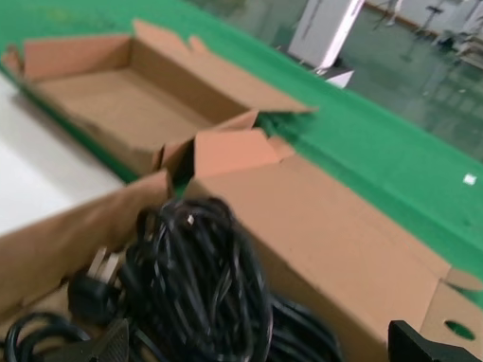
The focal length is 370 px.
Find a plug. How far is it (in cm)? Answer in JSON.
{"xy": [94, 296], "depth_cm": 25.6}
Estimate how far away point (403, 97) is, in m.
3.547
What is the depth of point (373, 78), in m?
3.712
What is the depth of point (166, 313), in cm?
24.2
